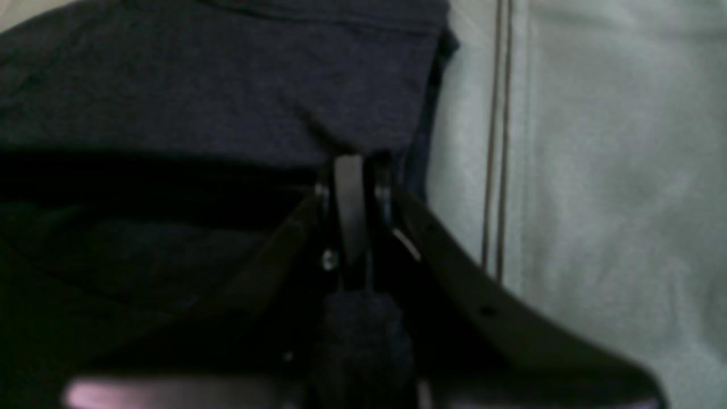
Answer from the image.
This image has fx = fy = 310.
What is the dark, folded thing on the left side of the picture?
It is a piece of dark cloth, possibly a garment.
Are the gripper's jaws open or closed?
Closed, or nearly so.
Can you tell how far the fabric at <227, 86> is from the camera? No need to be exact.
It's 16 centimetres away.
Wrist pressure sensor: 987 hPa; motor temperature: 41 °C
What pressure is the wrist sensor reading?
The wrist pressure sensor reads 987 hPa.
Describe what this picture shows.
A dark gripper reaches down to a folded dark cloth lying next to a pale grey-green surface with a dark line running along it.
